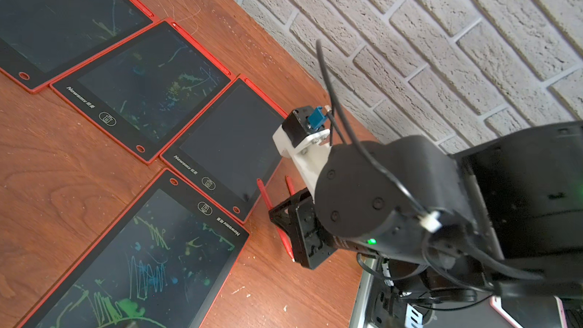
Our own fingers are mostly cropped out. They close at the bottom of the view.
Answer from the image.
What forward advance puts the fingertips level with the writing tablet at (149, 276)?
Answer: ~0.139 m
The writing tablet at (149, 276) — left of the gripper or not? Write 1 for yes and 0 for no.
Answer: 1
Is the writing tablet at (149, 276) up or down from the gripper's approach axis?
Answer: down
